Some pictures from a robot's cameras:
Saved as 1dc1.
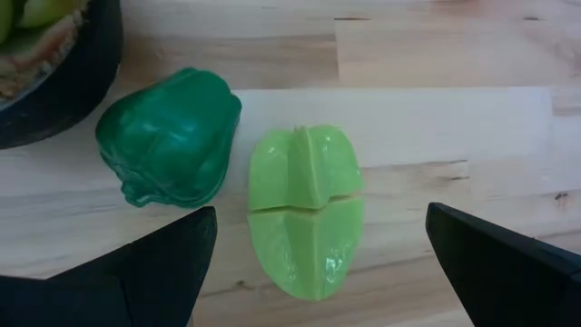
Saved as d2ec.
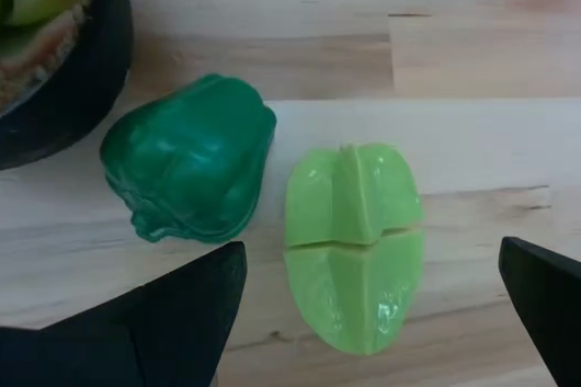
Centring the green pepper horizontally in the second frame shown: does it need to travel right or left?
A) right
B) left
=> A) right
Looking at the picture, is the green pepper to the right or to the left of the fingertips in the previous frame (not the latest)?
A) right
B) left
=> B) left
